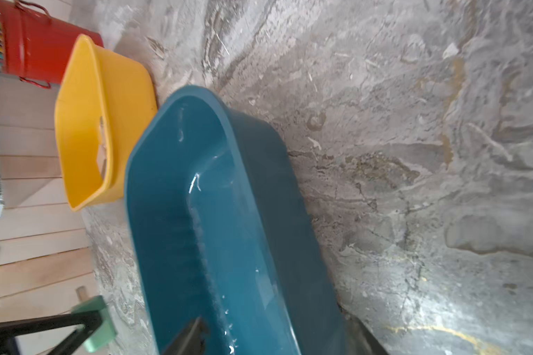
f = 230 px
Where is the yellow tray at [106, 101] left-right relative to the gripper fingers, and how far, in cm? Left: 17.7 centimetres.
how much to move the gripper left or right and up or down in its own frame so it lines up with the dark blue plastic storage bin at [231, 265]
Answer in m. Left: 0.046 metres, then down: 0.068 metres.
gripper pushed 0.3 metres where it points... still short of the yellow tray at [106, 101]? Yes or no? No.
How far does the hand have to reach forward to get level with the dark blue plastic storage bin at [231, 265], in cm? Approximately 11.6 centimetres.
